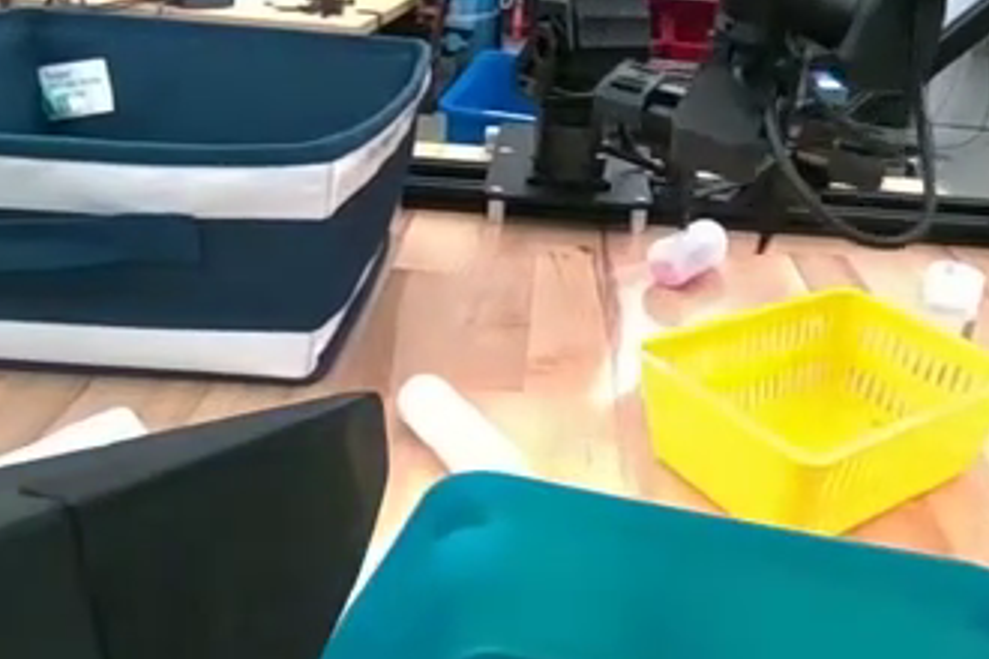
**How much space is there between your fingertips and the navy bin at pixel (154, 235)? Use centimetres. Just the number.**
37.3

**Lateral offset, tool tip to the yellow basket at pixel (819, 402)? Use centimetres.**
right by 9.0

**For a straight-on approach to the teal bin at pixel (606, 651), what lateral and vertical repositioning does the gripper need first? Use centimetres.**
left by 1.7 / down by 17.2

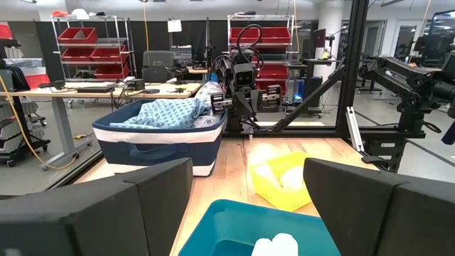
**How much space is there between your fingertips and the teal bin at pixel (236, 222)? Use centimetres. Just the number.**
25.9

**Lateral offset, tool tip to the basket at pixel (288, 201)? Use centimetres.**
right by 9.1

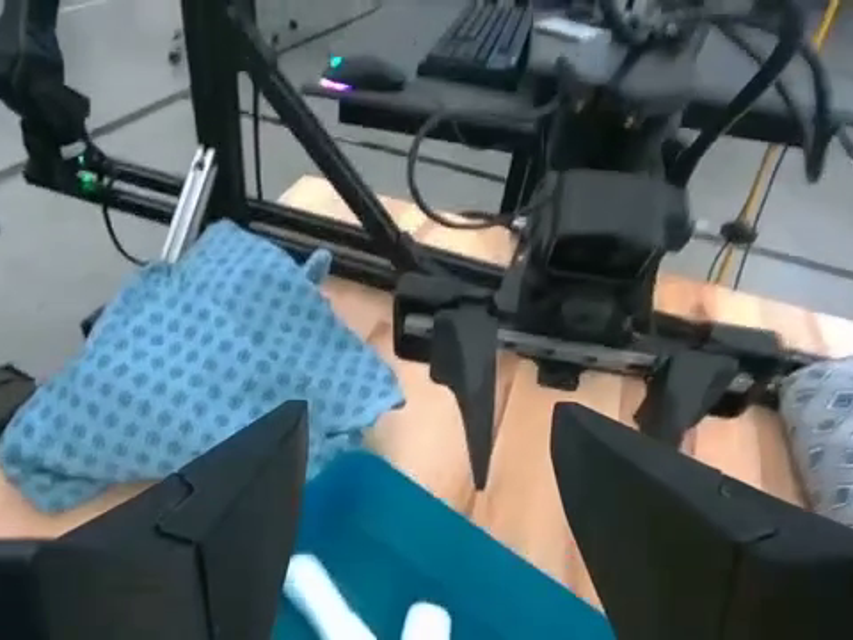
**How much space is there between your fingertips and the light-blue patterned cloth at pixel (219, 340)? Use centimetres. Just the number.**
30.3

